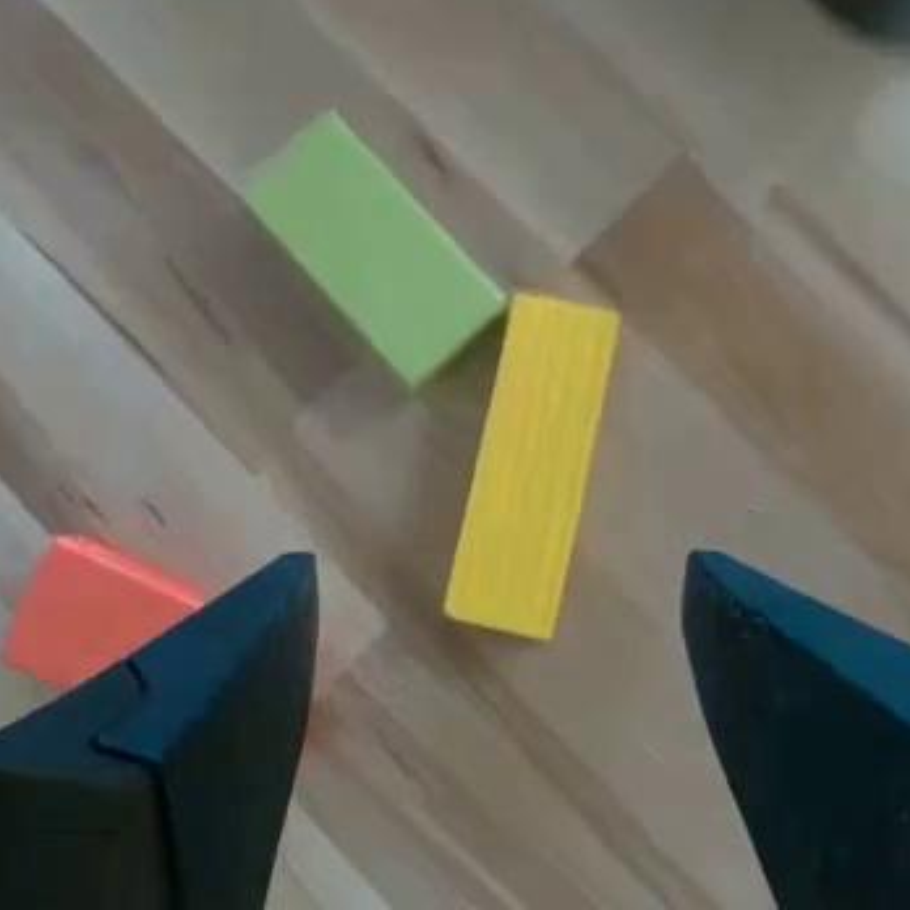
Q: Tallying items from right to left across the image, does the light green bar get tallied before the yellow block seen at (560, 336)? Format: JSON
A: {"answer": "no"}
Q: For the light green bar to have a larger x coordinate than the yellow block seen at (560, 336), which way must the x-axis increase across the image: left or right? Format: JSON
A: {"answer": "left"}
